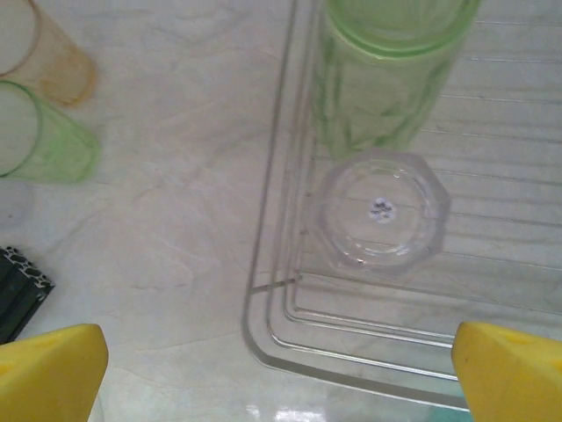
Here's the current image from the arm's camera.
If I poke the light green cup at (x=46, y=147) on its right side, will it slide toward the centre of the photo?
no
Is nudging the light green cup at (x=46, y=147) to the right in the camera frame the way to close the gap between it and the gripper?
yes
